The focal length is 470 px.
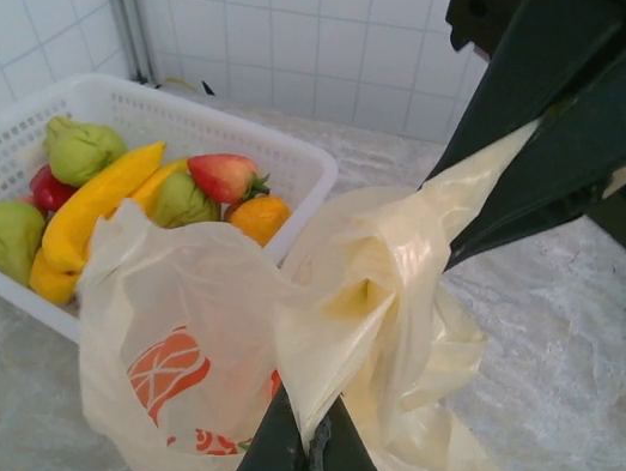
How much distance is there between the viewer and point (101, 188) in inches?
17.58

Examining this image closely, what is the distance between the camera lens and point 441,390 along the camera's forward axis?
12.3 centimetres

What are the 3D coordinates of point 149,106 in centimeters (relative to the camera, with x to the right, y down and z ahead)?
(-18.2, -14.3, 51.4)

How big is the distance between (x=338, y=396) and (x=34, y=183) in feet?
1.614

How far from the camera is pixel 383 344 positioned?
9.7 centimetres

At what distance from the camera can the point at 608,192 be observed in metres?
0.125

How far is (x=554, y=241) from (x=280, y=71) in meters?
0.461

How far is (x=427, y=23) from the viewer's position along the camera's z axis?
62.3 cm

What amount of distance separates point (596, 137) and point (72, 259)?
1.258 feet

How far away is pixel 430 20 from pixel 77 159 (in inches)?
18.45

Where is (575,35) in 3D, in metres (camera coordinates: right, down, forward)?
(0.055, -0.042, 0.099)

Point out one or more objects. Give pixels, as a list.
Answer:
- thin cream-yellow plastic bag (181,344)

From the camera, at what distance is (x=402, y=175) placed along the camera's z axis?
1.951 feet

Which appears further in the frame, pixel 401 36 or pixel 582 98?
pixel 401 36

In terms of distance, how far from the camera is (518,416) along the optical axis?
38.4 centimetres

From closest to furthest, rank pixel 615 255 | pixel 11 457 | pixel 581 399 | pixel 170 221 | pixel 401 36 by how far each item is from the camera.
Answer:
pixel 11 457 → pixel 581 399 → pixel 170 221 → pixel 615 255 → pixel 401 36

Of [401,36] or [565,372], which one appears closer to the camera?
[565,372]

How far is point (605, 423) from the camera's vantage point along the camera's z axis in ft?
1.258
